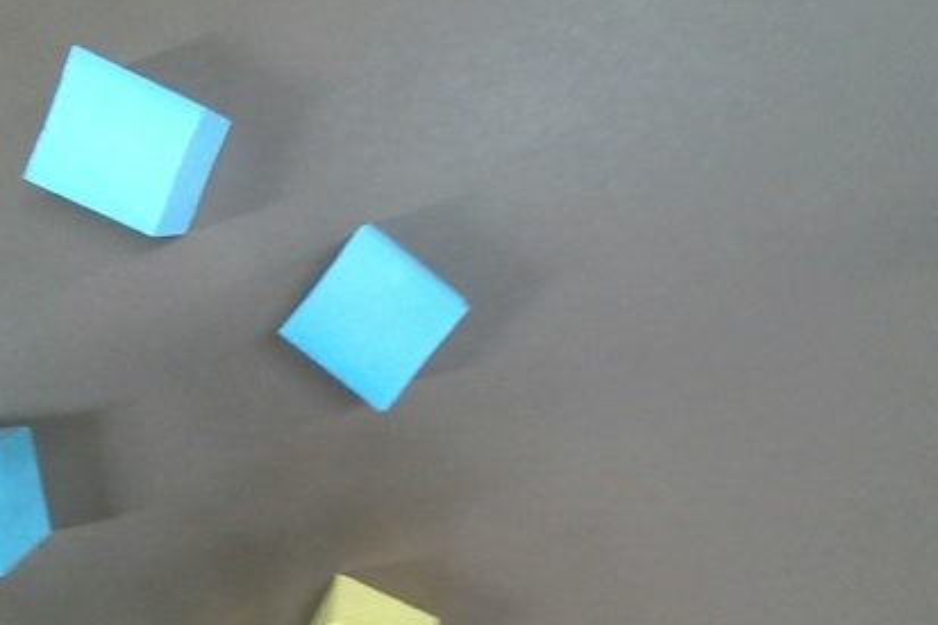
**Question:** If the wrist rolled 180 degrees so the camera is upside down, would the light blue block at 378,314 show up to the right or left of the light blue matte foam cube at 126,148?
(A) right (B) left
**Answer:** B

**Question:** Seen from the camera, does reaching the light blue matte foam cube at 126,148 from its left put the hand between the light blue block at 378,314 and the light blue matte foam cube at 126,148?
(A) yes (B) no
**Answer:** B

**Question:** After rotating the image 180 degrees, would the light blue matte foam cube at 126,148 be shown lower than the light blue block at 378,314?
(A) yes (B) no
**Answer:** A

